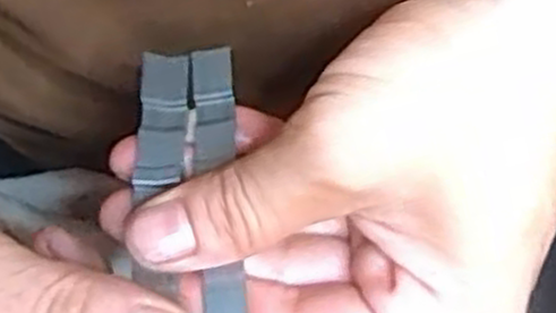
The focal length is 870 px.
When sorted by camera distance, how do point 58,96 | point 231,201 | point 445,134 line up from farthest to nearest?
point 58,96 > point 231,201 > point 445,134

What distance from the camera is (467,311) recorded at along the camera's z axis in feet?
0.651

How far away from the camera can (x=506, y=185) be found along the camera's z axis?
194 mm

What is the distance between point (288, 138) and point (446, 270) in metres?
0.048

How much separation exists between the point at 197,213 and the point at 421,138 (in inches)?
2.36

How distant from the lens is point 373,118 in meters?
0.193

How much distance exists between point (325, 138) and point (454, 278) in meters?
0.044

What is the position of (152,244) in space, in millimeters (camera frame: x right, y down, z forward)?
(-31, 22, 217)

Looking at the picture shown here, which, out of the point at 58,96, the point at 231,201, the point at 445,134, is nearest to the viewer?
the point at 445,134

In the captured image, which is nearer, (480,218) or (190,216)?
(480,218)

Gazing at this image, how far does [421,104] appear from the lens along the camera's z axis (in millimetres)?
191

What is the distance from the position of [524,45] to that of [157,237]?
0.326 feet

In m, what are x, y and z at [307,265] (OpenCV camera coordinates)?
(0.008, 0.029, 0.226)

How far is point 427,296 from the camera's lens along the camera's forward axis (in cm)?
20.0

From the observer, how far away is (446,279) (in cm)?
19.8

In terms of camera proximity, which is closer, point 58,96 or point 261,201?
point 261,201

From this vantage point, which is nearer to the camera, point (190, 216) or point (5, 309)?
point (5, 309)

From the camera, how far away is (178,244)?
21.7 cm

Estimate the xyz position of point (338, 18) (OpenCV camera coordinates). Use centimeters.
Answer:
(2.2, -5.1, 32.0)

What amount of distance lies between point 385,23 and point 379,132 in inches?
1.06

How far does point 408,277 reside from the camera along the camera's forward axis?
0.662 ft

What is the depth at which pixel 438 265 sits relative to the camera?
7.81 inches

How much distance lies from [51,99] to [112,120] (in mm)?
31
